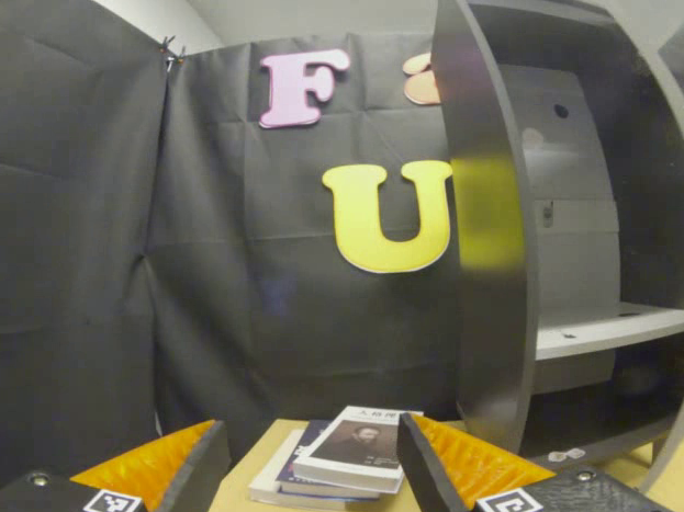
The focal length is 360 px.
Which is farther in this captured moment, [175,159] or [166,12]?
[166,12]

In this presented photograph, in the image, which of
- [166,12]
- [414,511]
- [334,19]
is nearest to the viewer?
[414,511]

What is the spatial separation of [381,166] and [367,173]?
0.167ft

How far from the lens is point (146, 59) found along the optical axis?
0.887 metres

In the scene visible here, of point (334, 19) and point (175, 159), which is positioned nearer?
point (175, 159)

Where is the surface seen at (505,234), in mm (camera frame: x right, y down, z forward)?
(212, -32, 418)

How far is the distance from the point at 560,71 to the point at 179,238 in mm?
1149

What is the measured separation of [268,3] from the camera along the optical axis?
1.855 m

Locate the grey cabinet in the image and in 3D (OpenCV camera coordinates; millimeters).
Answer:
(491, 189), at (213, -107, 459)

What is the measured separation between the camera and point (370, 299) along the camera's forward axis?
2.938 ft

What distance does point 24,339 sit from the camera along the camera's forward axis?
1.509 ft

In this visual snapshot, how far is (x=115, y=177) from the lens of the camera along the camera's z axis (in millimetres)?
786

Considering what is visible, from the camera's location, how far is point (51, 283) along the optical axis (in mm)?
554

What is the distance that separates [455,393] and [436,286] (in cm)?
33.0

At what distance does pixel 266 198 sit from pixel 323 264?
0.854 feet

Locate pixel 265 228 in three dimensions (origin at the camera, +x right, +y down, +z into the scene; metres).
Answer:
(-0.207, -0.085, 0.929)

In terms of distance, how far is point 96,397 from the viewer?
61.2cm

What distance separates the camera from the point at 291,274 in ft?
3.013
